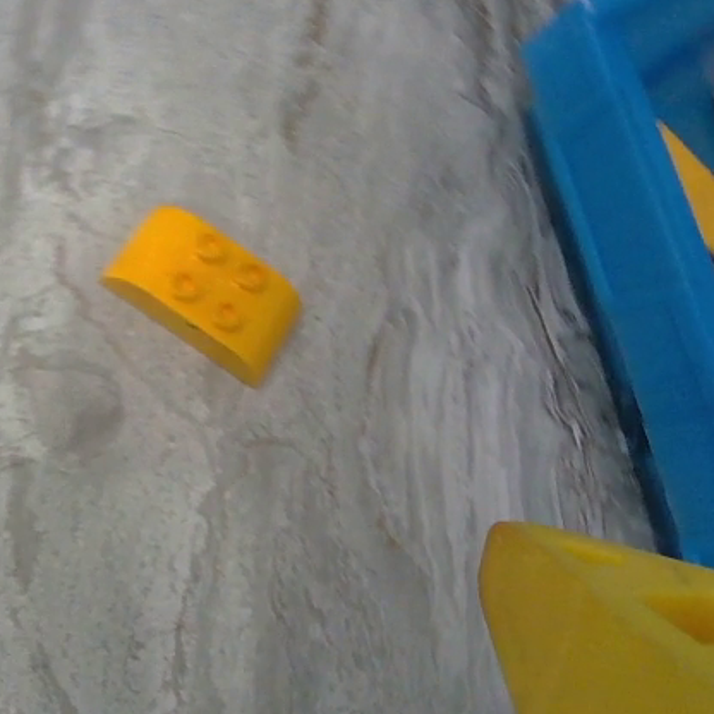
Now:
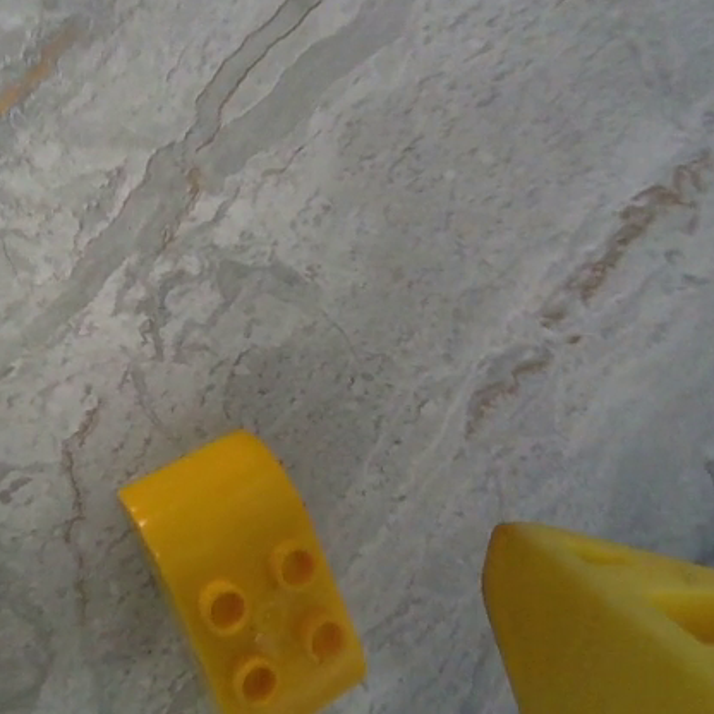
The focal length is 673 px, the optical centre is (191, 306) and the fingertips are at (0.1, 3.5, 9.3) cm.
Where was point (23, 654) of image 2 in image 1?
[100, 391]
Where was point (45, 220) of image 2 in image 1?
out of view
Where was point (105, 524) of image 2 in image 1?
[103, 300]
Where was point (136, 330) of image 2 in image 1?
[55, 192]
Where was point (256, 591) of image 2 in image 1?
[199, 270]
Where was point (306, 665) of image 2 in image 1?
[252, 294]
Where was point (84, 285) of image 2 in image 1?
[12, 183]
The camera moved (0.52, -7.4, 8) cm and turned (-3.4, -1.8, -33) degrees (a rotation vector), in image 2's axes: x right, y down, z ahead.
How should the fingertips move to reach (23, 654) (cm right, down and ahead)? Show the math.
Same point in image 1: (100, 391)
Lens distortion: small
With the camera's turn undone = (100, 391) rotated by (3.4, 1.8, 33) degrees = (100, 296)
Disparity in y = 296 − 654 = -358 px
Pixels from centre = 296 − 306 = -10 px
Depth = (focal length × move down − pixels from centre × move ahead) / disparity = (673 × (-7.4) − (-10) × 8) / (-358) = (-4980.2 − (-80)) / (-358) = -4900.2 / (-358) = 13.7 cm
Right of the camera = (x − centre x) × depth / focal length = (23 − 191) × 13.7 / 673 = -3.4 cm
Down from the camera = (y − centre y) × depth / focal length = (654 − 306) × 13.7 / 673 = 7.1 cm
From the fingertips = (right, down, depth) − fingertips = (-3.4, 7.1, 13.7) − (0.1, 3.5, 9.3) = (-3.5, 3.6, 4.4) cm
Would the fingertips close on that exact spot? no
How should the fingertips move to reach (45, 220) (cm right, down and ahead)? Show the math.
Same point in image 1: out of view, so can't triangulate
Depth ≈ 14.2 cm
Right of the camera = (x − centre x) × depth / focal length = (45 − 191) × 14.2 / 673 = -3.1 cm
Down from the camera = (y − centre y) × depth / focal length = (220 − 306) × 14.2 / 673 = -1.8 cm
From the fingertips = (right, down, depth) − fingertips = (-3.1, -1.8, 14.2) − (0.1, 3.5, 9.3) = (-3.2, -5.3, 4.9) cm
Would the fingertips close on that exact spot? no
